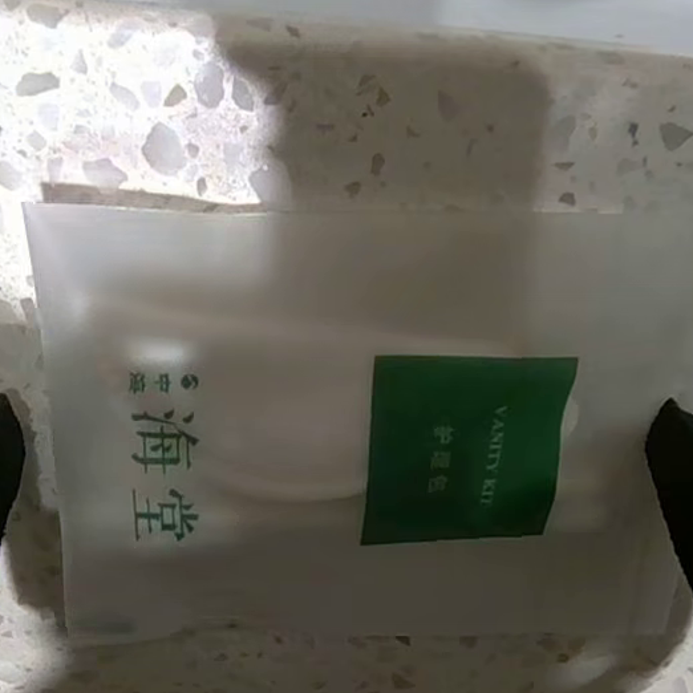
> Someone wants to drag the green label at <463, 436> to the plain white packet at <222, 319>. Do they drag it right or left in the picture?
left
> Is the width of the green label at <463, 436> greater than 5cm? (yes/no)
no
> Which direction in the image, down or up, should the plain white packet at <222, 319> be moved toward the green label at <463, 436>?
down
